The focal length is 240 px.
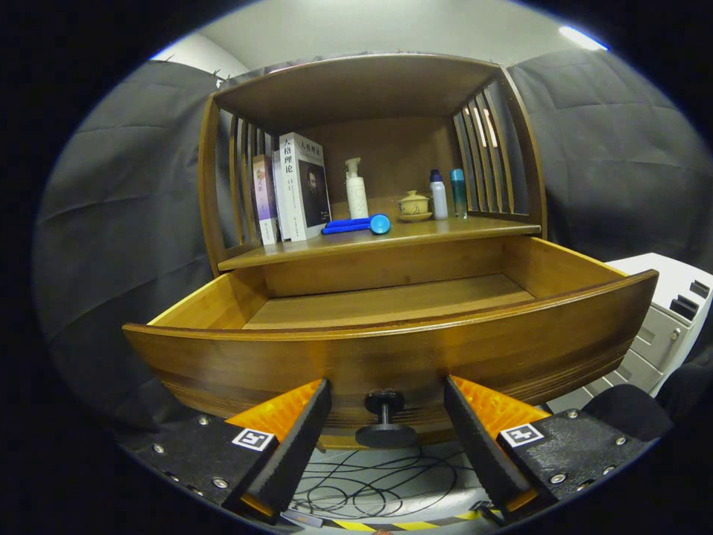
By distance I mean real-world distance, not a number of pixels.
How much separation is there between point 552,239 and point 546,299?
3.693 feet

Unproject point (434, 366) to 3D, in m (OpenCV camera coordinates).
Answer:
(0.043, 0.064, 0.121)

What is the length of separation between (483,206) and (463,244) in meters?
0.200

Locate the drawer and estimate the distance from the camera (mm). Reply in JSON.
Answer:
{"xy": [387, 349], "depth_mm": 120}

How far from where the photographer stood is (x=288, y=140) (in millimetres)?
428

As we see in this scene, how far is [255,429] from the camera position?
7.5 cm

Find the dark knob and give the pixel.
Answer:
(384, 416)

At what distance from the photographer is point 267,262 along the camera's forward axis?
35.8 centimetres

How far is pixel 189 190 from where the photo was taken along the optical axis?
0.801 metres

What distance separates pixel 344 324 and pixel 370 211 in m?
0.419

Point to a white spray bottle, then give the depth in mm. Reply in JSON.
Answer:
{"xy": [356, 189], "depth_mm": 544}

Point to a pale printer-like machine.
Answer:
[665,319]

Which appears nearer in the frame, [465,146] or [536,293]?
[536,293]

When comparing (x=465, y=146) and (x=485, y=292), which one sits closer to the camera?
(x=485, y=292)

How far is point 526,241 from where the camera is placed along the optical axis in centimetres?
32.1

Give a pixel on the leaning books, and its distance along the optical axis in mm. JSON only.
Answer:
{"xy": [294, 189], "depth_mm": 458}

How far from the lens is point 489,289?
0.386 m

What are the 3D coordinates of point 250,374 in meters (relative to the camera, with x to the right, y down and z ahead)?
(-0.074, 0.081, 0.139)

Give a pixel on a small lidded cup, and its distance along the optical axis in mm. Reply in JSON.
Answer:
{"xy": [414, 206], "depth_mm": 526}

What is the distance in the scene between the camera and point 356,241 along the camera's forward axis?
351 millimetres

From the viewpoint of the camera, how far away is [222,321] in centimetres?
32.5

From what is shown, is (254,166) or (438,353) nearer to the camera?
(438,353)

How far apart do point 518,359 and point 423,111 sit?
69.6cm
